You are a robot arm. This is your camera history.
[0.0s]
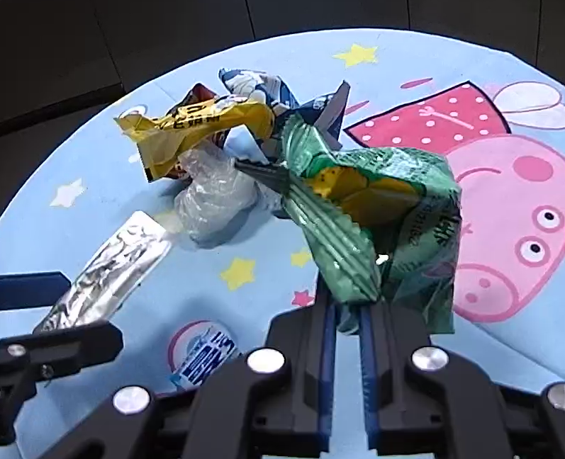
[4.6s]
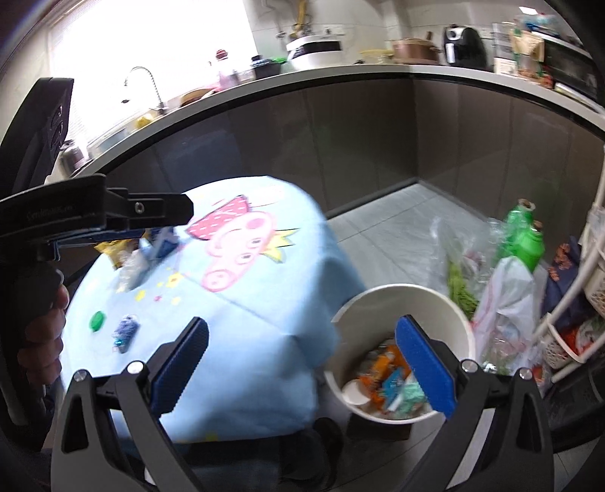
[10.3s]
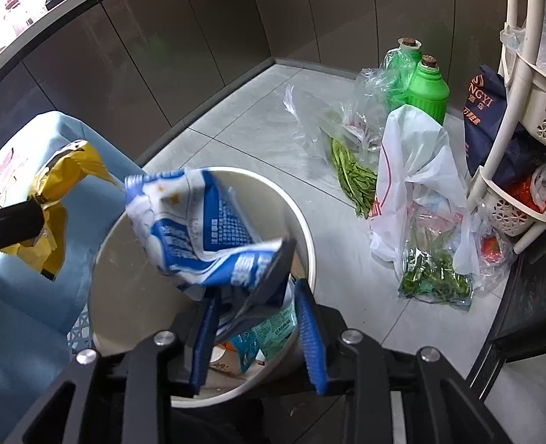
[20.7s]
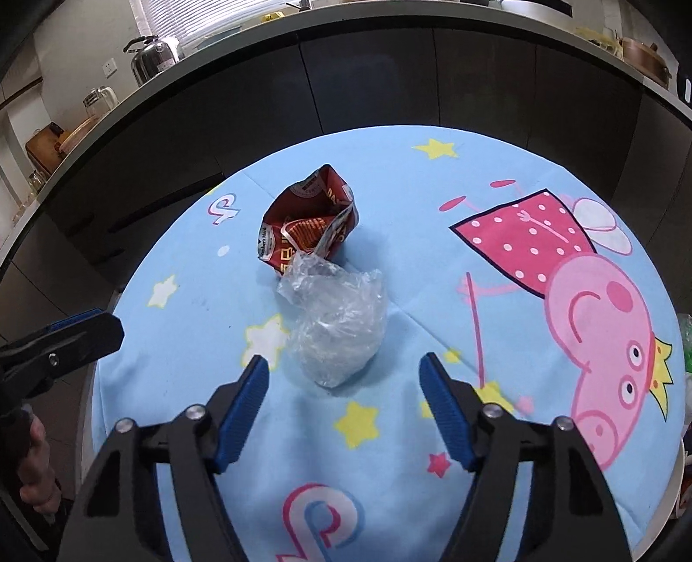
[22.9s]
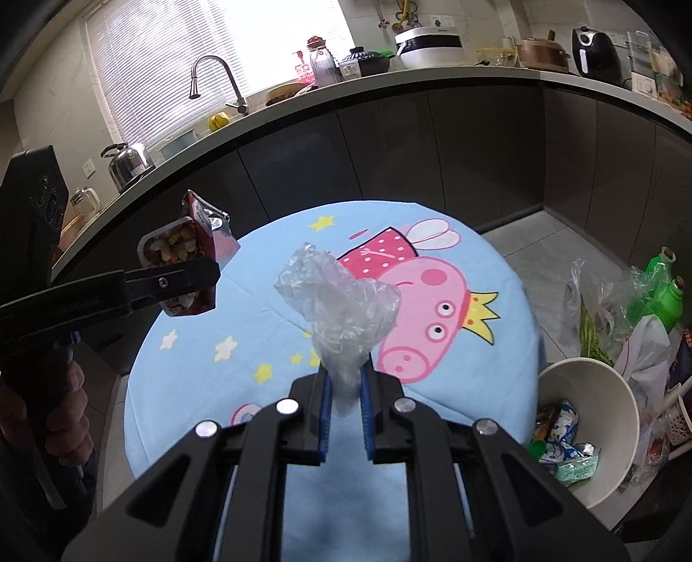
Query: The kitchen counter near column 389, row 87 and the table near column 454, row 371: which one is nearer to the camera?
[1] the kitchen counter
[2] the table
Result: [2] the table
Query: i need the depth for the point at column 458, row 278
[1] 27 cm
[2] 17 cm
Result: [1] 27 cm
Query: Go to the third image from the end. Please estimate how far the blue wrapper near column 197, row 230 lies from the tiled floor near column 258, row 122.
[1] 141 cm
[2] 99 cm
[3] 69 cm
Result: [2] 99 cm
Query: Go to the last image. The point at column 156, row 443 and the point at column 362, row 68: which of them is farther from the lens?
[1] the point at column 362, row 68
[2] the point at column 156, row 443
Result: [1] the point at column 362, row 68
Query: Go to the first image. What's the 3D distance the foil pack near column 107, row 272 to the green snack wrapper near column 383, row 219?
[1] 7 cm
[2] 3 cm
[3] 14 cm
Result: [3] 14 cm
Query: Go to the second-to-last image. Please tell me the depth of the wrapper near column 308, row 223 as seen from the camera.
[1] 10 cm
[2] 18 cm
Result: [2] 18 cm
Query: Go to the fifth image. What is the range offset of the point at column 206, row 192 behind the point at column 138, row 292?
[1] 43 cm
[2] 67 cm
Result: [2] 67 cm
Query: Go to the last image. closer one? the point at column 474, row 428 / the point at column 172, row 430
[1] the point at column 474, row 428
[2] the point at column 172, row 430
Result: [1] the point at column 474, row 428
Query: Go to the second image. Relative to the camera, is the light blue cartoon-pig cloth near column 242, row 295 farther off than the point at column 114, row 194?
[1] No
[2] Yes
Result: [2] Yes
